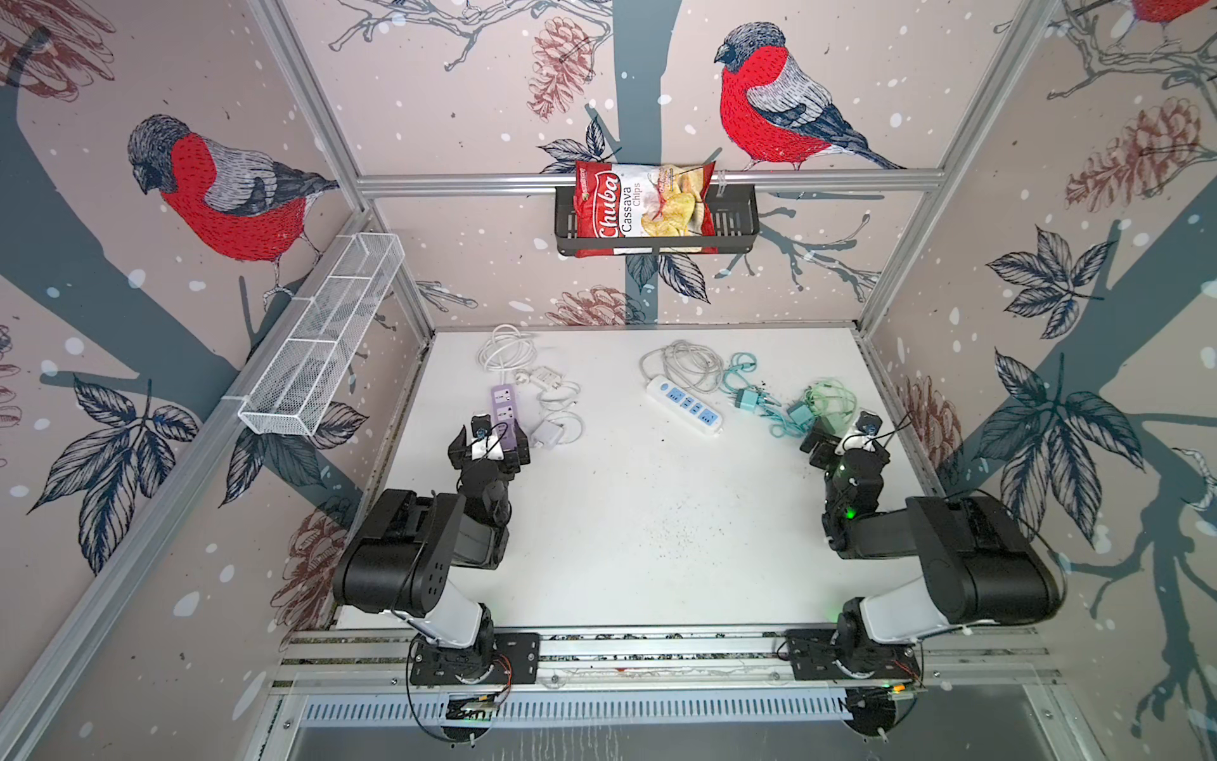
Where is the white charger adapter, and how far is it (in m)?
(546, 375), 1.111 m
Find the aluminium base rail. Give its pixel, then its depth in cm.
(330, 681), 73.6 cm
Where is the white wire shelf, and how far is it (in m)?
(295, 388), 0.721 m
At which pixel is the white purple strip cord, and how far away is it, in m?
(512, 351), 1.191 m
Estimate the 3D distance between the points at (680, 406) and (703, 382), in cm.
11.4
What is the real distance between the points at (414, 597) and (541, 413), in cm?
63.5
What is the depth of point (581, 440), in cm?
102.1
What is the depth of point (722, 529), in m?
0.88
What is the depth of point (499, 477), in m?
0.72
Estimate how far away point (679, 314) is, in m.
1.27
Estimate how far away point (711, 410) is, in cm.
104.3
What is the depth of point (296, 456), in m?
0.80
